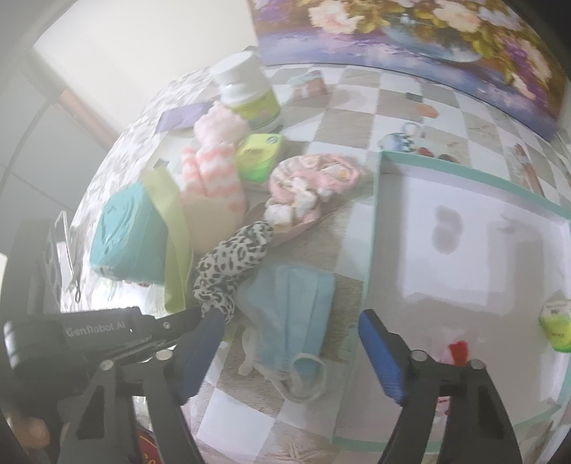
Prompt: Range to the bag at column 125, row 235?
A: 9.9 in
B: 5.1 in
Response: B: 5.1 in

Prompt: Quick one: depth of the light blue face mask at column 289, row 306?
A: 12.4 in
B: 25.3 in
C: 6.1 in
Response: C: 6.1 in

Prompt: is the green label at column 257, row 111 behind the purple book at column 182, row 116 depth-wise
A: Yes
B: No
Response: B: No

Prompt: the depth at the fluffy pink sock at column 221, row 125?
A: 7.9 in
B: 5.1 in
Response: A: 7.9 in

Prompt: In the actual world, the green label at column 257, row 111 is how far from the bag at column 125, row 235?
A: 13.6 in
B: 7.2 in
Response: B: 7.2 in

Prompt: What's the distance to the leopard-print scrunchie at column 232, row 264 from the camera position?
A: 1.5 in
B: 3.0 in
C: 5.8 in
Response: C: 5.8 in

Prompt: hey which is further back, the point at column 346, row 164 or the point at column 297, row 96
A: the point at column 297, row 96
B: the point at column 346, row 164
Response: A: the point at column 297, row 96

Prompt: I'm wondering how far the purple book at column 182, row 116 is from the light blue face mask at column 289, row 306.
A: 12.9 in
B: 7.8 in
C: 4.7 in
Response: A: 12.9 in

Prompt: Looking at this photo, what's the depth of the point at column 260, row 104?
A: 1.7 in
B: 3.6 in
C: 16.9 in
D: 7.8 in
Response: D: 7.8 in

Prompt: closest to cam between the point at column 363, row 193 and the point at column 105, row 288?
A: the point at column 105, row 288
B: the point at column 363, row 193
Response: B: the point at column 363, row 193

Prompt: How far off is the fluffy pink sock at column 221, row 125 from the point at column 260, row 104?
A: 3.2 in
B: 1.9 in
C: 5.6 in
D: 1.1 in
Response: B: 1.9 in

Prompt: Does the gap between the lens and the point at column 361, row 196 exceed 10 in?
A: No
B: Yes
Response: A: No

